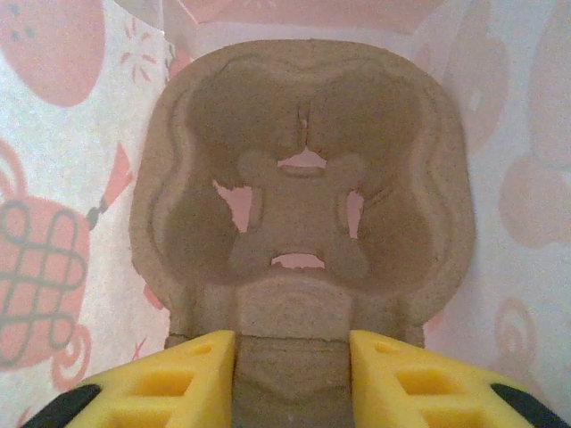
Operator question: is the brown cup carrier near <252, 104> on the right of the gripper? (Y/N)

N

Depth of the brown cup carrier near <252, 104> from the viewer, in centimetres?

approximately 12.0 cm

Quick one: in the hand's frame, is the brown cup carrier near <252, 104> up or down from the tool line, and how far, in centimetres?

up by 5.4 cm

